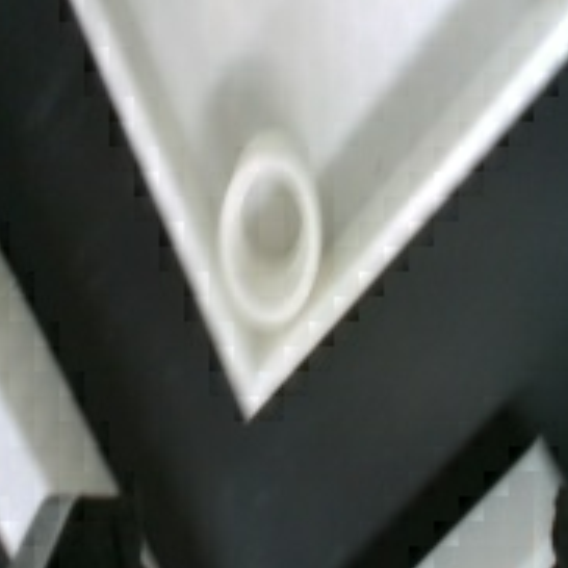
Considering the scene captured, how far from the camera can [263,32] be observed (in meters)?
0.173

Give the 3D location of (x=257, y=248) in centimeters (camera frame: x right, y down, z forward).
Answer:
(-1.0, -0.8, 18.5)

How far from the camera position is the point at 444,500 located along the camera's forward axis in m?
0.205

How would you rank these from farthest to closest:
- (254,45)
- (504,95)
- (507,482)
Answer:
(507,482) > (254,45) > (504,95)

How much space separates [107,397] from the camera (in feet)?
0.658

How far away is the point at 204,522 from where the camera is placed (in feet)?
0.687

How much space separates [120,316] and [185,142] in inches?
1.88

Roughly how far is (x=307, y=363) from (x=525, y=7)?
10.8 cm

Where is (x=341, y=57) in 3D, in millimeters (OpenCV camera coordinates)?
(21, -45, 173)

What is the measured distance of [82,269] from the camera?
0.192m

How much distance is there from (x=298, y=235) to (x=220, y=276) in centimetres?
3.3

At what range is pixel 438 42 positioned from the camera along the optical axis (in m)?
0.171

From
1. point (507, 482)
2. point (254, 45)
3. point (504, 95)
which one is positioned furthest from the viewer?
point (507, 482)

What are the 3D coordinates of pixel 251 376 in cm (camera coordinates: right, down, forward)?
(-1.1, 1.7, 16.5)

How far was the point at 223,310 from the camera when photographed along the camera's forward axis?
16.1 cm

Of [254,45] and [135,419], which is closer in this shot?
[254,45]

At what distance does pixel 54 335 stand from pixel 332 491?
0.115 meters

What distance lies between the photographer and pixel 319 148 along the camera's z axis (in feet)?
0.587

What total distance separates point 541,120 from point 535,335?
48 mm

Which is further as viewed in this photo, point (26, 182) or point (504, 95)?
point (26, 182)

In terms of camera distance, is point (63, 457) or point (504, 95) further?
point (63, 457)

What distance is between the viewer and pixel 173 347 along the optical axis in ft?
0.644

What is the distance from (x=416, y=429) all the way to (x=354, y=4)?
9.8 centimetres
